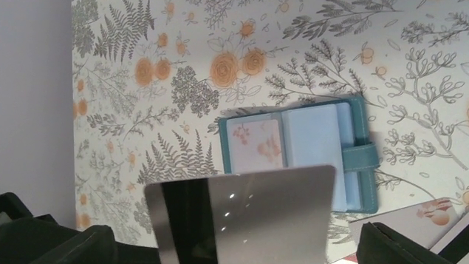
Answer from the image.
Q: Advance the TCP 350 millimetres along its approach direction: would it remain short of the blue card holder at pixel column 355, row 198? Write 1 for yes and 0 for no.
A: 0
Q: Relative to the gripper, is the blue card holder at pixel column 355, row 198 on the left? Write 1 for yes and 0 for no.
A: 0
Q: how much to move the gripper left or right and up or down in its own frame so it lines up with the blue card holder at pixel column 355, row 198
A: right by 100 millimetres, down by 102 millimetres
